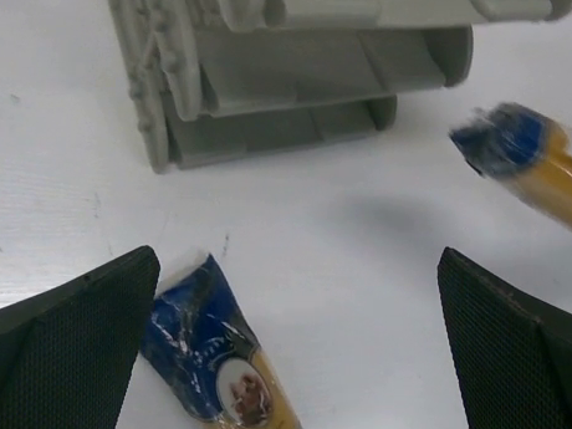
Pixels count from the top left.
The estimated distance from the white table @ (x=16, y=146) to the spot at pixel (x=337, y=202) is eleven inches.
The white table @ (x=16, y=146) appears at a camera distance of fifteen inches.
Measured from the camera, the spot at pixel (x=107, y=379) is five inches away.
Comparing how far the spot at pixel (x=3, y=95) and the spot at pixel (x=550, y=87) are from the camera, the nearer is the spot at pixel (x=3, y=95).
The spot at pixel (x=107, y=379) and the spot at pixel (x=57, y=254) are eleven inches apart.
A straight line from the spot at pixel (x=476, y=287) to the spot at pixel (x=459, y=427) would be seventeen inches long.
